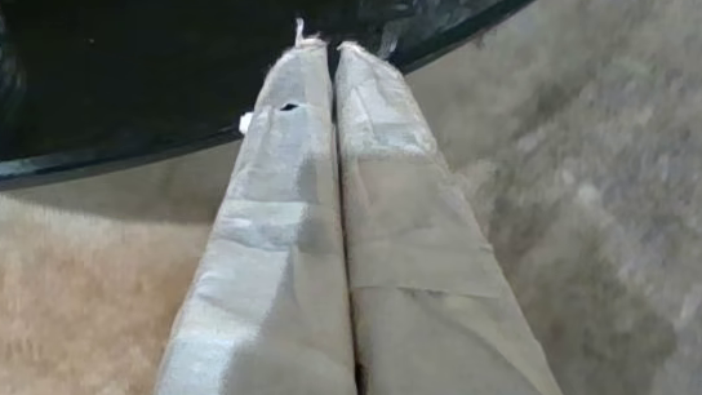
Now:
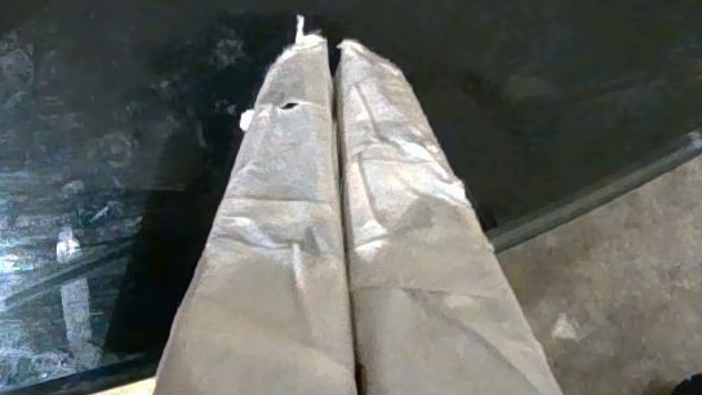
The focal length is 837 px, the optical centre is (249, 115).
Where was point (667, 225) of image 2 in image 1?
[556, 373]
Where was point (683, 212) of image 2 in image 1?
[567, 362]
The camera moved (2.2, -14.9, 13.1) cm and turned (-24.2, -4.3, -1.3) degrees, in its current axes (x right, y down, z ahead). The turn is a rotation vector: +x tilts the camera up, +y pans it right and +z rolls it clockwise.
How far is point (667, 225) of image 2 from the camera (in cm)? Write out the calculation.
Same point in image 1: (556, 373)
Lens distortion: small
Without the rotation = (556, 373) rotated by (24.2, 4.3, 1.3) degrees = (614, 21)
Parallax in y = 21 - 225 = -204 px
Pixels from centre = 21 - 115 = -94 px
Depth = (focal length * move down - pixels from centre * move ahead) / parallax = (837 * (-14.9) - (-94) * 13.1) / (-204) = (-12471.3 - (-1231.4)) / (-204) = -11239.9 / (-204) = 55.1 cm
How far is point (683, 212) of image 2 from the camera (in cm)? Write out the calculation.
Same point in image 1: (567, 362)
Lens distortion: small
Without the rotation = (567, 362) rotated by (24.2, 4.3, 1.3) degrees = (628, 11)
Parallax in y = 11 - 212 = -201 px
Pixels from centre = 11 - 115 = -104 px
Depth = (focal length * move down - pixels from centre * move ahead) / parallax = (837 * (-14.9) - (-104) * 13.1) / (-201) = (-12471.3 - (-1362.4)) / (-201) = -11108.9 / (-201) = 55.3 cm
